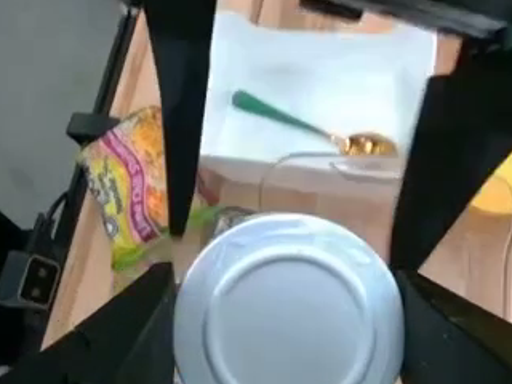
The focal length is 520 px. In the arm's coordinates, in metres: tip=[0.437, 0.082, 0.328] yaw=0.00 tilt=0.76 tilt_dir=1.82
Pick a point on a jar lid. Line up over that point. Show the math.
Jar lid: pixel (290, 335)
Spot straight below the gripper: (289, 290)
Gap right in the picture ≈ 0.002 m
Gap up in the picture ≈ -0.011 m
Picture right, in the arm's axes = (cos(yaw), sin(yaw)) = (cos(0.00), sin(0.00)) = (1.000, 0.000)
Picture up, in the arm's axes = (-sin(yaw), cos(yaw)) = (0.000, 1.000)
Move = gap right × picture right + gap up × picture up = 0.002 × (1.000, 0.000) + (-0.011) × (0.000, 1.000) = (0.002, -0.011) m
New position = tip + move = (0.437, 0.082) + (0.002, -0.011) = (0.439, 0.071) m
Length of the move = √(0.002² + (-0.011)²) = 0.011 m
Lined up before the move (within 0.02 m)? 0.011 < 0.02, so yes
